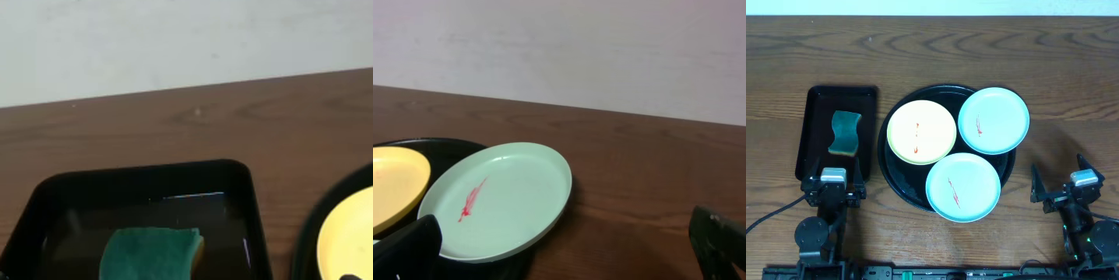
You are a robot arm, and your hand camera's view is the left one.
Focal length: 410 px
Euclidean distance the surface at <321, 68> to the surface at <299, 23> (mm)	78
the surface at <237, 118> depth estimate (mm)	514
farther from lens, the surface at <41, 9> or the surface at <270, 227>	surface at <41, 9>
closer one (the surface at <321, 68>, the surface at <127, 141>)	surface at <127, 141>
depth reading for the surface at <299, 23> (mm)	578
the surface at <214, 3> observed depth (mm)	560
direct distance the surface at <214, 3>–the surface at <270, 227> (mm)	336
